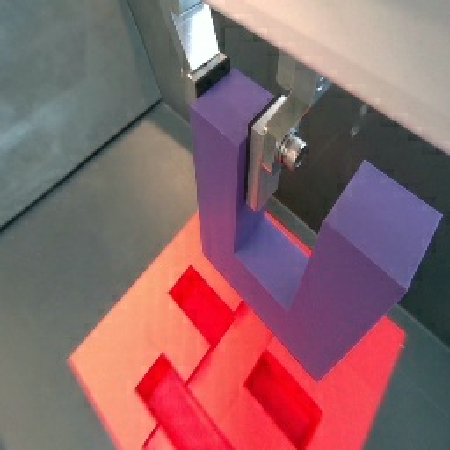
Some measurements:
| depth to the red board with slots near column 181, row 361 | 256mm. |
